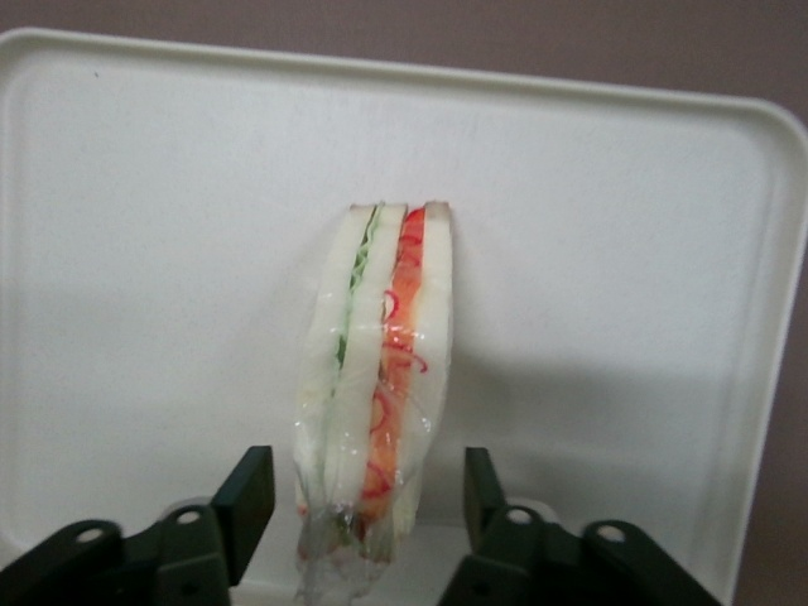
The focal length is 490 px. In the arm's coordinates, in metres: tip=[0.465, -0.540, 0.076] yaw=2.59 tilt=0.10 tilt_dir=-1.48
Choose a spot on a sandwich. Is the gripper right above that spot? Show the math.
Sandwich: at (378, 380)
Where the gripper would land: (371, 466)
Offset right in the image ≈ 0.004 m
Offset up in the image ≈ 0.030 m
Image right, in the arm's axes = (cos(yaw), sin(yaw)) = (cos(2.59), sin(2.59)) = (-0.852, 0.524)
Image up, in the arm's axes = (-sin(yaw), cos(yaw)) = (-0.524, -0.852)
Move = offset right · image right + offset up · image up = 0.004 · (-0.852, 0.524) + 0.030 · (-0.524, -0.852) = (-0.019, -0.023) m
Target = tip + move = (0.465, -0.540) + (-0.019, -0.023) = (0.446, -0.563) m
Distance to move = √((-0.019)² + (-0.023)²) = 0.030 m
Lined up (within 0.02 m)? 0.030 ≥ 0.02, so no
